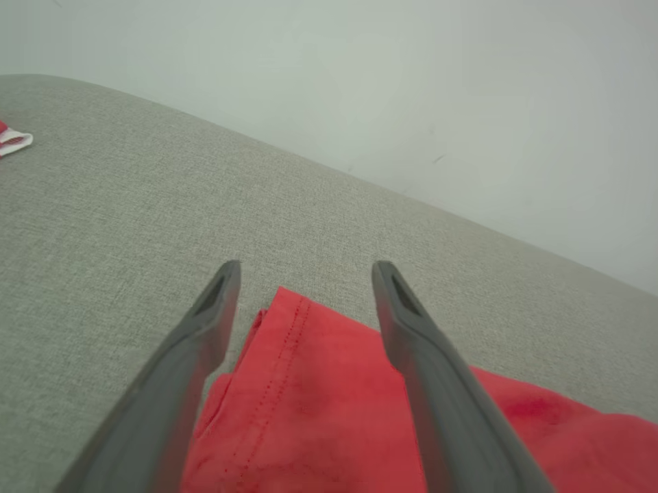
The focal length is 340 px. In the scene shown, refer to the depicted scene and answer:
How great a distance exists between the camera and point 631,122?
477mm

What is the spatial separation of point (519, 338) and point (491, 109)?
0.35m

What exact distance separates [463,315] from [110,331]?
20.2 centimetres

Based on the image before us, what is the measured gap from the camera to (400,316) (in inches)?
3.20

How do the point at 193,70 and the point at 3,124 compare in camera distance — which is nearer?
the point at 3,124

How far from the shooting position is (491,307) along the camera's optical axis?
24.8 cm

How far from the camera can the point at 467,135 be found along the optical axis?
0.49 metres

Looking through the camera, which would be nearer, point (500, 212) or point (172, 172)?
point (172, 172)

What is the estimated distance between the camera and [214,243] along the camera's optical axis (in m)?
0.19

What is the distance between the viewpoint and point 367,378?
0.14 meters

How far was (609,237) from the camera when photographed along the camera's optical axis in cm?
60.4

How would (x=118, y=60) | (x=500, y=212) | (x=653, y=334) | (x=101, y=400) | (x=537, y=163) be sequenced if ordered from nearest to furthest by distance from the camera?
(x=101, y=400) < (x=653, y=334) < (x=118, y=60) < (x=537, y=163) < (x=500, y=212)

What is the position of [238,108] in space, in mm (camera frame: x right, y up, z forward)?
(-130, 201, 466)

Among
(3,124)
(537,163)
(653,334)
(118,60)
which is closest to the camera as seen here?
(3,124)

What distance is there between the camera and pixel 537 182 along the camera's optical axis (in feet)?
1.76

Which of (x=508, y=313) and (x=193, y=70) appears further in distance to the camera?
(x=193, y=70)

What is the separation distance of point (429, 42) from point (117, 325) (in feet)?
1.50

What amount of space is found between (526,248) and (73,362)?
40.6 centimetres

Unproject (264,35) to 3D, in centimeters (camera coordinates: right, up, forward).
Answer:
(-8.1, 27.0, 40.9)

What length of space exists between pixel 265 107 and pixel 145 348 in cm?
41.1

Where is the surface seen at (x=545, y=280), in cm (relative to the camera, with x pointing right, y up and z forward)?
(19.8, -3.1, 32.1)

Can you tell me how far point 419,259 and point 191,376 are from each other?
0.21 m

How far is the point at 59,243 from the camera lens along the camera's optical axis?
0.503 feet
